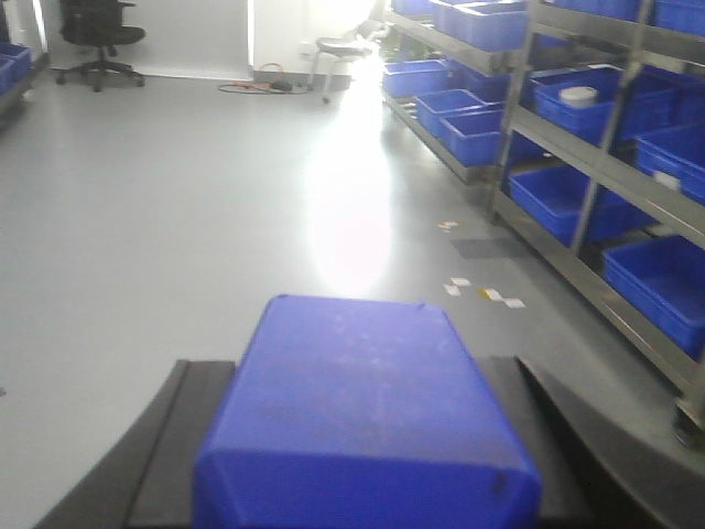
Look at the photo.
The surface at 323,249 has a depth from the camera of 228.7 centimetres.
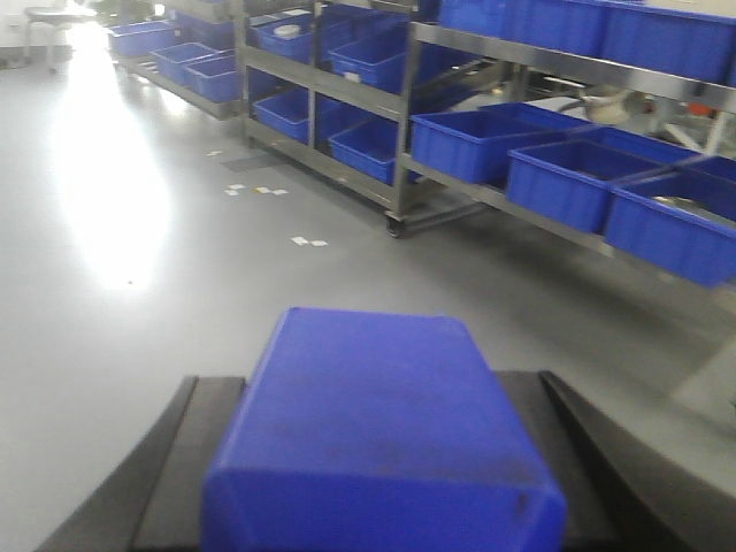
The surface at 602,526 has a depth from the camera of 7.9 centimetres.
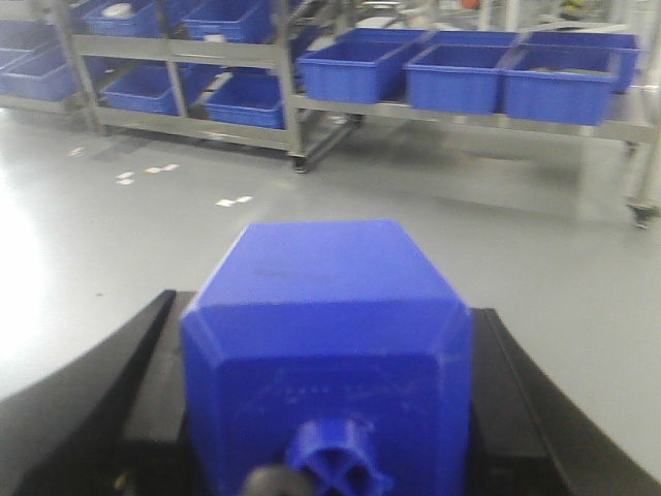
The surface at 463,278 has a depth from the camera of 168.6 centimetres.
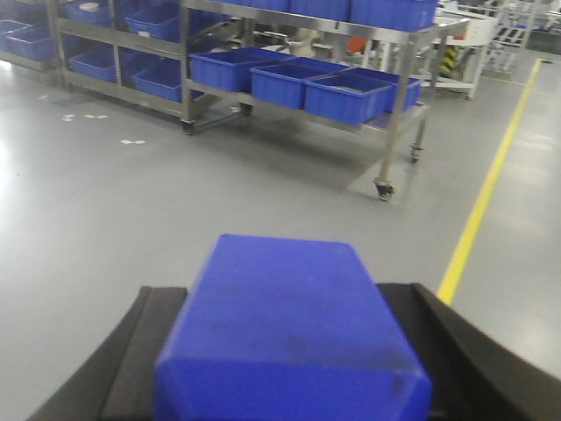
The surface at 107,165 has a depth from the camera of 248.3 centimetres.
